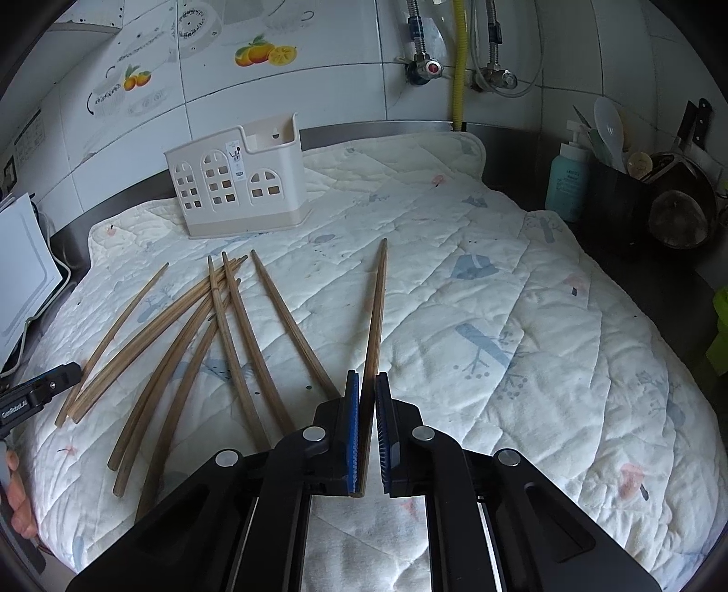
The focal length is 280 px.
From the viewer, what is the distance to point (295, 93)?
33.6cm

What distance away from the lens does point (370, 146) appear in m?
0.38

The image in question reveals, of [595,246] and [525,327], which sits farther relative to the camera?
[595,246]

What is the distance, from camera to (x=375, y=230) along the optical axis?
0.30 meters

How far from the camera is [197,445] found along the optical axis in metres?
0.13

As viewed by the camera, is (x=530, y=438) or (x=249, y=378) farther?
(x=249, y=378)

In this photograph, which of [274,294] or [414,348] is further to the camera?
[274,294]

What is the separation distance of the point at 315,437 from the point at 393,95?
0.49m

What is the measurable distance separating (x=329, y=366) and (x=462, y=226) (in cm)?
22.9

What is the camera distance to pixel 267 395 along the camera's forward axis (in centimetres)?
14.9

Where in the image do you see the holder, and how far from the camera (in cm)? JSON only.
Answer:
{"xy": [236, 182], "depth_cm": 29.2}

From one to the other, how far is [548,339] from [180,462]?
0.24 meters

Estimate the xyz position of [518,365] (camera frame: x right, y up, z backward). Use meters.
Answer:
(0.095, -0.034, -0.150)

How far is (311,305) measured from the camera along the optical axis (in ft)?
0.69

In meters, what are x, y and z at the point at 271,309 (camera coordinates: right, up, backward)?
(-0.071, 0.000, -0.211)

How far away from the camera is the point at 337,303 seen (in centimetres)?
21.0

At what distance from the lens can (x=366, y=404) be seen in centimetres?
11.8

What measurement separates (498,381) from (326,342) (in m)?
0.11
